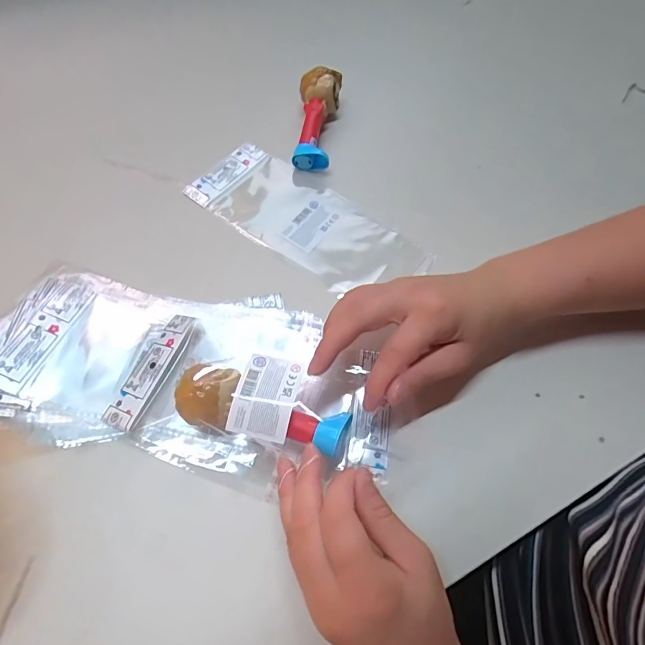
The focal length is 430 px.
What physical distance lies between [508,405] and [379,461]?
0.12 m

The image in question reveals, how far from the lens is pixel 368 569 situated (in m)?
0.22

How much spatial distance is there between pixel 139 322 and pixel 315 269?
0.16 metres

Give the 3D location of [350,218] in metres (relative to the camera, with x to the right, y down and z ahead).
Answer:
(0.027, -0.103, 0.428)

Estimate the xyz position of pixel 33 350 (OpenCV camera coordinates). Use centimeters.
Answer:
(-22.5, 2.2, 33.6)

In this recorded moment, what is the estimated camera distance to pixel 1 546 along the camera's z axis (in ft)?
0.93

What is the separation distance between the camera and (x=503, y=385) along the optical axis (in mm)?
356

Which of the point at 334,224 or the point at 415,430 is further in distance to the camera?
the point at 334,224

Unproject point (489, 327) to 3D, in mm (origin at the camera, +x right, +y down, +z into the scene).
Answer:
(118, 4, 305)

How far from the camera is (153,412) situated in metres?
0.32

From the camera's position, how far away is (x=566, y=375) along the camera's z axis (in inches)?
14.20

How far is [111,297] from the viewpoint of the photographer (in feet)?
1.20

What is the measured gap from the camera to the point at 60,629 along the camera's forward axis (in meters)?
0.26

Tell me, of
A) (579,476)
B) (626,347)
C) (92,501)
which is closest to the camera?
(92,501)

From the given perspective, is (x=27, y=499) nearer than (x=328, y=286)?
Yes

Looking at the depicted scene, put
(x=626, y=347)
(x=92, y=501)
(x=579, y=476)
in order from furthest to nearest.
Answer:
(x=626, y=347), (x=579, y=476), (x=92, y=501)

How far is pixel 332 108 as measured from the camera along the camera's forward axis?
1.579 feet

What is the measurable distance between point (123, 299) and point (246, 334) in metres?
0.11

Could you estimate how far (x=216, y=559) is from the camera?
29.2cm

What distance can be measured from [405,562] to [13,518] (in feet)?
0.85

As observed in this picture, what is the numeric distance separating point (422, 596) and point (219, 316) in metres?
0.24

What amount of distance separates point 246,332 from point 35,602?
0.728 feet
